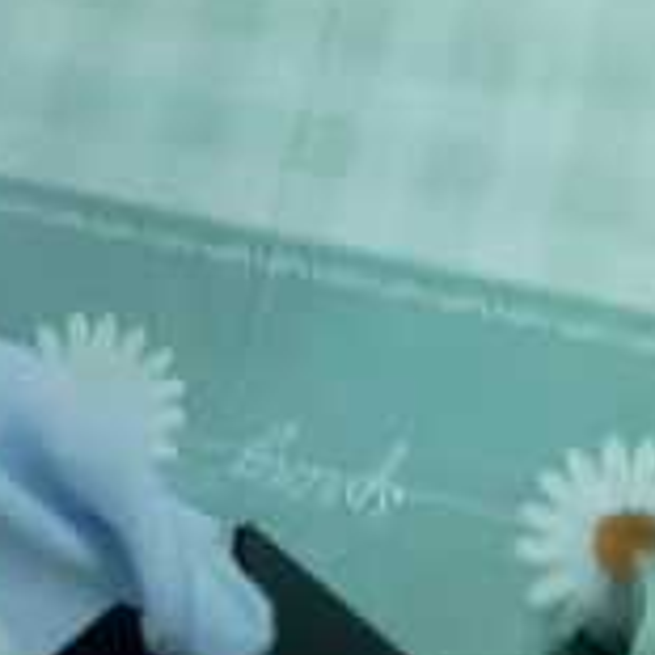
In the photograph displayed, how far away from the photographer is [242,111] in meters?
0.595

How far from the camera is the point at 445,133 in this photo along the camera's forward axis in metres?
0.590

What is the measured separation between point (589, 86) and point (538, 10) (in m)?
0.056

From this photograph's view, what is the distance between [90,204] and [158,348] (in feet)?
0.325

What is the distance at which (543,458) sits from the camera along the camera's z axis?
0.553 meters

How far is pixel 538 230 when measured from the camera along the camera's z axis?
0.578 m

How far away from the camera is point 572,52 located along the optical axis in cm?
59.8

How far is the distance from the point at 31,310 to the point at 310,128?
0.657 feet

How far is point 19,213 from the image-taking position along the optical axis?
0.576 metres

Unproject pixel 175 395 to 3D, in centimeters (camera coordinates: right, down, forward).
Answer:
(-8.9, 4.0, 56.1)

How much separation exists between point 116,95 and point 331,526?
29.4 centimetres

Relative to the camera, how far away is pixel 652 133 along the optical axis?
1.925ft

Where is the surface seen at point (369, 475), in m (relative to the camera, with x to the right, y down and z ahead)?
(0.024, 0.084, 0.550)

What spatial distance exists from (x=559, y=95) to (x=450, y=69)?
0.214 feet

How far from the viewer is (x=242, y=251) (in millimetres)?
574

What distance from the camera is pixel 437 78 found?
1.959 feet

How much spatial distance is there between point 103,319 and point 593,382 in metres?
0.283

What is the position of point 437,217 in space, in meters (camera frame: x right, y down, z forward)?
(0.063, -0.064, 0.581)
